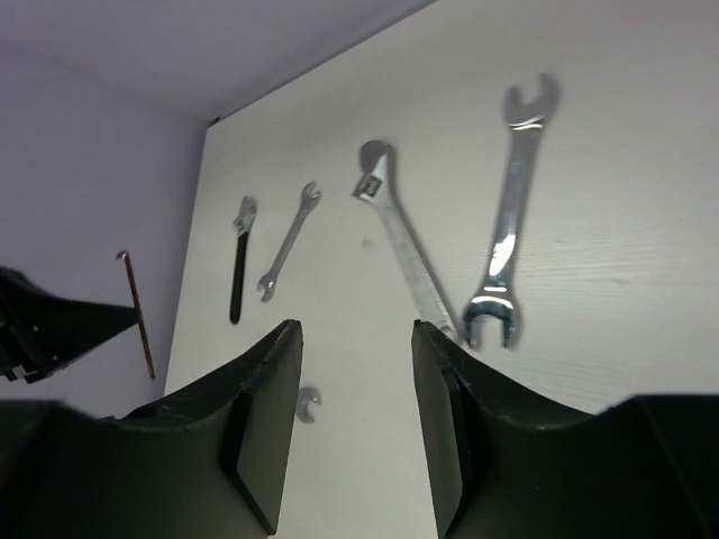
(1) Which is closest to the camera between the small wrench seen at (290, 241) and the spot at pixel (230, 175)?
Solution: the small wrench seen at (290, 241)
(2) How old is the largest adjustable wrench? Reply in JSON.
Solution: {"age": null, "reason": "can't tell from the photo"}
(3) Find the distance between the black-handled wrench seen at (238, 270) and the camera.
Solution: approximately 65.2 cm
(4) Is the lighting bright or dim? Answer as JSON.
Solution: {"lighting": "dim"}
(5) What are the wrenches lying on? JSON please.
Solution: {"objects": "wrenches", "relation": "on", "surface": "a flat whitish surface"}
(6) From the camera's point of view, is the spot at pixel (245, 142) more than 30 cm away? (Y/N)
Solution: Y
